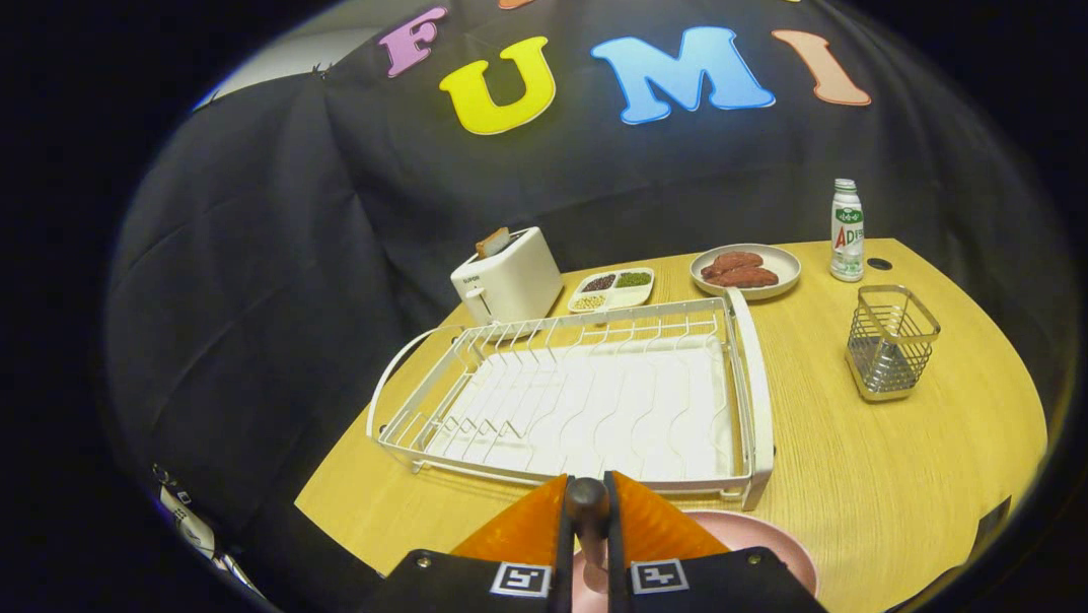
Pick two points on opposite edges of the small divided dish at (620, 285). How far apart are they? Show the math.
Physical span ≈ 15.4 cm
Opposite edges: (572, 294), (652, 284)
Span in the image = √((652 − 572)² + (294 − 284)²) = 81 px
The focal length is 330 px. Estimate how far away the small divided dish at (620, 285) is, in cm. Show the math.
Distance = focal length × physical span ÷ span in the image = 330 × 15.4 ÷ 81 = 62.7 cm
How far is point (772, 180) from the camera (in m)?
0.541
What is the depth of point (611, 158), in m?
0.597
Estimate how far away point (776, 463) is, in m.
0.237
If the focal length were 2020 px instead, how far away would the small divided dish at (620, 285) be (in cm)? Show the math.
Distance = focal length × physical span ÷ span in the image = 2020 × 15.4 ÷ 81 = 384.0 cm
